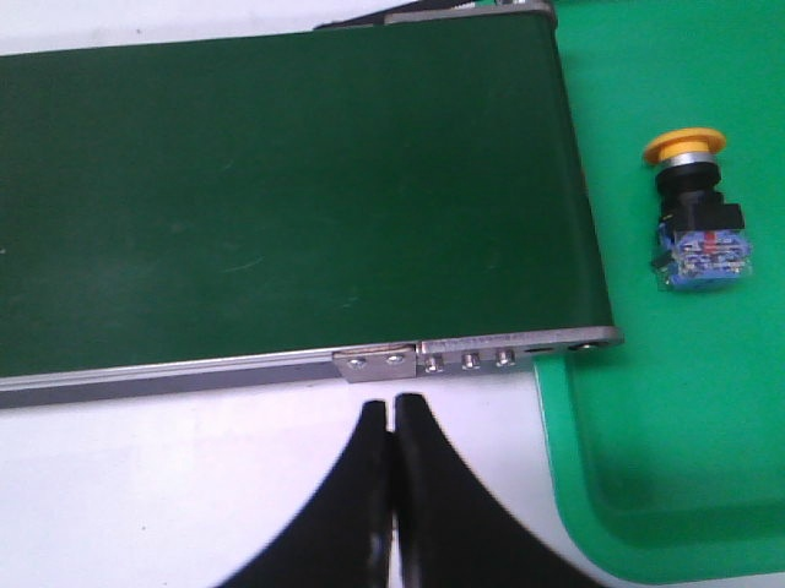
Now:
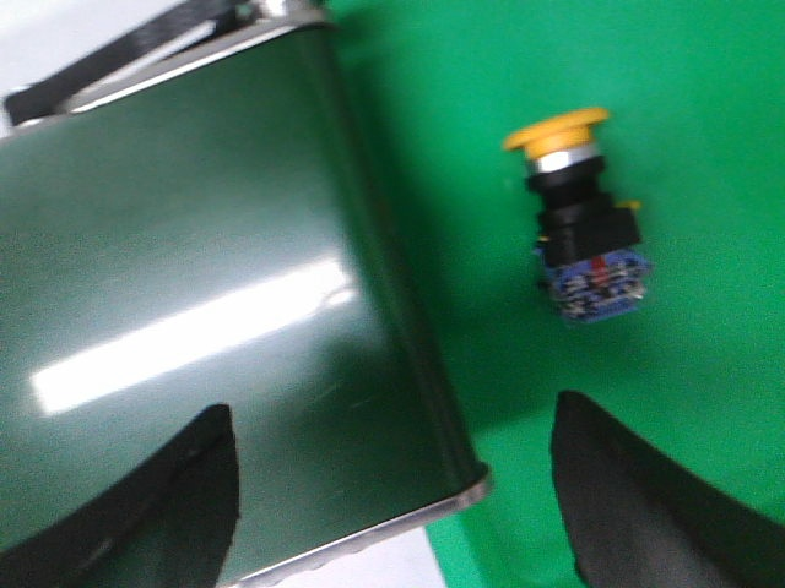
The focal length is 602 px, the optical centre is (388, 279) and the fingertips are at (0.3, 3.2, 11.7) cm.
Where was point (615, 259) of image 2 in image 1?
[723, 236]
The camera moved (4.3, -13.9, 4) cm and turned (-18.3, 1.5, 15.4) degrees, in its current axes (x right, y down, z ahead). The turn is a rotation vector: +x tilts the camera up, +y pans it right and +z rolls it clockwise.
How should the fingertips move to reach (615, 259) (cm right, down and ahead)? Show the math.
Same point in image 1: (723, 236)
Lens distortion: small
With the camera's turn undone = (723, 236) rotated by (18.3, -1.5, -15.4) degrees = (683, -62)
Disparity in y = -62 - 259 = -321 px
Pixels from centre = -62 - 279 = -341 px
Depth = (focal length · move down - pixels from centre · move ahead) / disparity = (602 · (-13.9) - (-341) · 4) / (-321) = (-8367.8 - (-1364)) / (-321) = -7003.8 / (-321) = 21.8 cm
Right of the camera = (x - centre x) · depth / focal length = (615 - 388) · 21.8 / 602 = 8.2 cm
Down from the camera = (y - centre y) · depth / focal length = (259 - 279) · 21.8 / 602 = -0.7 cm
Offset = (right, down, depth) - fingertips = (8.2, -0.7, 21.8) - (0.3, 3.2, 11.7) = (7.9, -3.9, 10.1) cm
Between the fingers? no
